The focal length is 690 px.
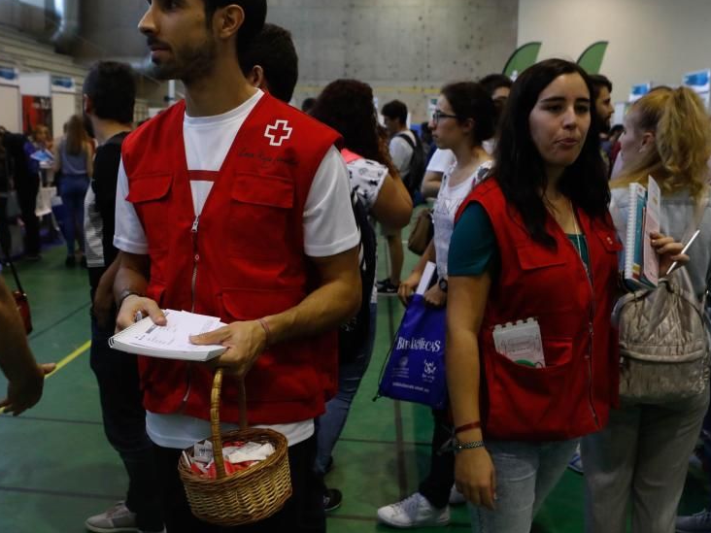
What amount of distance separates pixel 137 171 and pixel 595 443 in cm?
155

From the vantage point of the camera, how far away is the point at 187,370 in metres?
1.42

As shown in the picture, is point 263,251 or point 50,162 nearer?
point 263,251

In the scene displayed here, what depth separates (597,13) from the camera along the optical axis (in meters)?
18.2

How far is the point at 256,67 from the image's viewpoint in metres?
2.26

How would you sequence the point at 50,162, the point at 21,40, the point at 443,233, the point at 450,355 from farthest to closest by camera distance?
the point at 21,40 > the point at 50,162 > the point at 443,233 > the point at 450,355

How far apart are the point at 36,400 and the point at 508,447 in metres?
1.23

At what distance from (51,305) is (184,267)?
17.6 feet

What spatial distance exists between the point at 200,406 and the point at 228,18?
0.81 metres

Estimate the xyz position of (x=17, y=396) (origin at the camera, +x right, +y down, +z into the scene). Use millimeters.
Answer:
(-871, 336, 1717)

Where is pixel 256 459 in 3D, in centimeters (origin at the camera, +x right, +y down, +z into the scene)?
(-19, 36, 129)

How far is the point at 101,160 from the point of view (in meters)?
2.28

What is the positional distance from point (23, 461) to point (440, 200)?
8.00 feet

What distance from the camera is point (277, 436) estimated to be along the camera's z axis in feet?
4.38

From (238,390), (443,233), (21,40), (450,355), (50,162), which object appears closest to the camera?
(238,390)

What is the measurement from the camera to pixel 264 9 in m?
1.44

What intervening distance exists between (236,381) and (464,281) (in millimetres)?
640

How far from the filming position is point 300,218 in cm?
145

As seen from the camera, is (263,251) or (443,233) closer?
(263,251)

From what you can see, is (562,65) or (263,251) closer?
(263,251)

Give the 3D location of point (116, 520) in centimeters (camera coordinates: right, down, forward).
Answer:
(-100, 106, 281)

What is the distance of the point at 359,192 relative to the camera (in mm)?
2665

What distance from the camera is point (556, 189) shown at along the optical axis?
1.86 m
